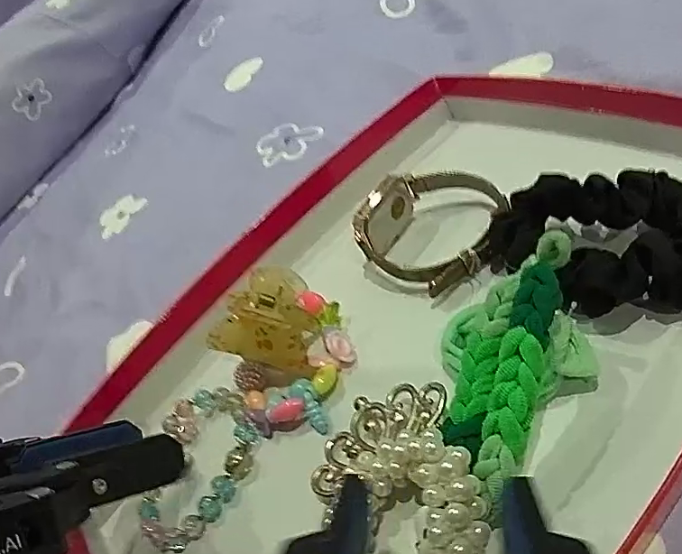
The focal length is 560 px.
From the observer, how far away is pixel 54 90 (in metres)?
0.536

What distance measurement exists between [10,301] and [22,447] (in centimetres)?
26.7

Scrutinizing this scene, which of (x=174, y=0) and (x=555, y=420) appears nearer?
(x=555, y=420)

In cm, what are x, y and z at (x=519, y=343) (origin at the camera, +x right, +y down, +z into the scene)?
(4.5, 1.6, 13.5)

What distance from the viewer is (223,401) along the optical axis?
0.223 metres

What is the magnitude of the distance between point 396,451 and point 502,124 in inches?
7.45

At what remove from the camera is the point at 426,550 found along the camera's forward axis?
0.120 m

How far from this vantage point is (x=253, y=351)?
8.31 inches

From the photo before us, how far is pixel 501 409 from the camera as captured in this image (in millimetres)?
132

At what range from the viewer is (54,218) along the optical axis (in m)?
0.461

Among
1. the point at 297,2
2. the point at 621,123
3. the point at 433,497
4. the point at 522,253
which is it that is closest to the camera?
the point at 433,497

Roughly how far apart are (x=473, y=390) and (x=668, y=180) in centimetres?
10.2

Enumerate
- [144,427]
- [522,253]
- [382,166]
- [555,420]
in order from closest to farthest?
[555,420], [522,253], [144,427], [382,166]

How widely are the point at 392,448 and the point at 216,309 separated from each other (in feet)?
0.444

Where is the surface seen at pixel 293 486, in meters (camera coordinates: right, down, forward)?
(-0.018, 0.071, 0.180)

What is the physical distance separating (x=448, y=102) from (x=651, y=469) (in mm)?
227

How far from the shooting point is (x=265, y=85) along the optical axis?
1.326ft

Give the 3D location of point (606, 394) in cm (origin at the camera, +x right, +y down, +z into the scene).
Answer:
(7.7, 3.3, 14.6)

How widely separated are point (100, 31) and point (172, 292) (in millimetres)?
437

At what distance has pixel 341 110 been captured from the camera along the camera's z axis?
33.3cm

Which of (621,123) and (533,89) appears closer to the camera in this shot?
(621,123)

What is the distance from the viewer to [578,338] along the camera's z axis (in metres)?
0.155

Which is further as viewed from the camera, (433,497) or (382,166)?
(382,166)
